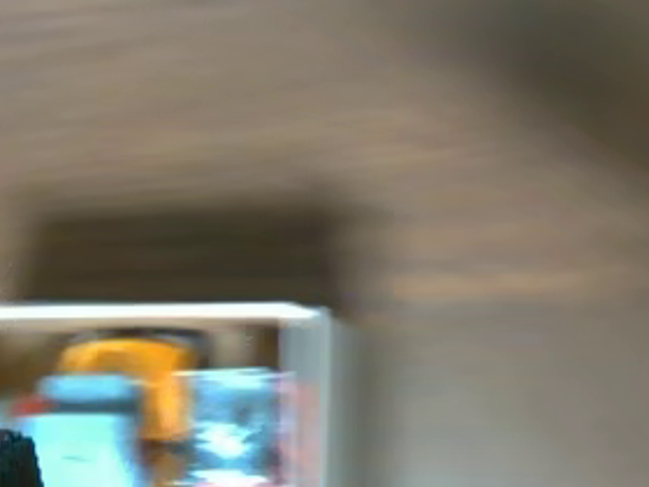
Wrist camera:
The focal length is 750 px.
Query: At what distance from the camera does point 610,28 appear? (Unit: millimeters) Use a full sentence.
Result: Point 610,28 sits 374 mm from the camera.
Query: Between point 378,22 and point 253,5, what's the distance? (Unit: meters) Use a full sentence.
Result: The distance separating point 378,22 and point 253,5 is roughly 0.070 m.
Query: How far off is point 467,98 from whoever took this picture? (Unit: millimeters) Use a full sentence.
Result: The camera sees point 467,98 at a depth of 382 mm.
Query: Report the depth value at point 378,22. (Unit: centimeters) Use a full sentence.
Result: From the viewpoint of this photo, point 378,22 is 39.9 cm away.
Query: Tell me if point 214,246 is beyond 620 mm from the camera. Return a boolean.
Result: False
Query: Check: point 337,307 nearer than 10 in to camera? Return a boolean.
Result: False
